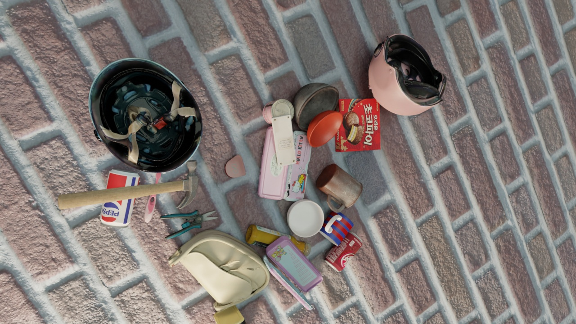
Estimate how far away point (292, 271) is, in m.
1.074
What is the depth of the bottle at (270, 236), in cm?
115.1
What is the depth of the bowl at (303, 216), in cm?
116.8
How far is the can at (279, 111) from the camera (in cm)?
111.7
